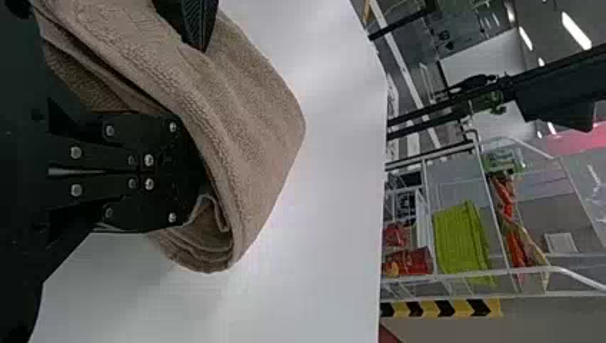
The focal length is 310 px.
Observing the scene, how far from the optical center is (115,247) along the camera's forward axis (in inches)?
6.53

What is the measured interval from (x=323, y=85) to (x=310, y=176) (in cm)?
16.5

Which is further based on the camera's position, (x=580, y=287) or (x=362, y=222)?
(x=580, y=287)

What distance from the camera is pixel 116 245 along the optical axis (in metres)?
0.167

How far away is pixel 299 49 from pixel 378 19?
4.733m

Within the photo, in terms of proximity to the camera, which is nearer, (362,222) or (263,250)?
(263,250)

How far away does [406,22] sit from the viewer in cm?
168.5

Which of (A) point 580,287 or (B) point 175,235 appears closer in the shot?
(B) point 175,235

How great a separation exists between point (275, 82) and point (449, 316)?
2.125m

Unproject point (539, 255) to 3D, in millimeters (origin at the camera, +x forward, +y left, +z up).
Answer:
(1172, -884, -324)

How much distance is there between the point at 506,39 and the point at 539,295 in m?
7.438

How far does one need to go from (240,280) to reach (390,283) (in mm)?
1472

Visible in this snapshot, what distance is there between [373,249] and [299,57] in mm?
289

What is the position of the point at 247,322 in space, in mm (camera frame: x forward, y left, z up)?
(230, 45, -113)

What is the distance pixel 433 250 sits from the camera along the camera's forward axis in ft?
4.819

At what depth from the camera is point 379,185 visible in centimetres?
54.5

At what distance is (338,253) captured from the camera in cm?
36.6

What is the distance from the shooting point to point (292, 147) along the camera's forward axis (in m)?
0.277

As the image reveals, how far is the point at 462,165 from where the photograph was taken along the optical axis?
2.127 metres

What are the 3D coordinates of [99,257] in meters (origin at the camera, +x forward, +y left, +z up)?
(0.159, 0.108, -0.045)

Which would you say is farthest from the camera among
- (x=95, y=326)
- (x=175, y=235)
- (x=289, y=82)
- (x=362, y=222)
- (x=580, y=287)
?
(x=580, y=287)

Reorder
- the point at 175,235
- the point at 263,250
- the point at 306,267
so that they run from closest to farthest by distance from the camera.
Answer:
1. the point at 175,235
2. the point at 263,250
3. the point at 306,267

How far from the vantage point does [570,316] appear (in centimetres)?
164.1
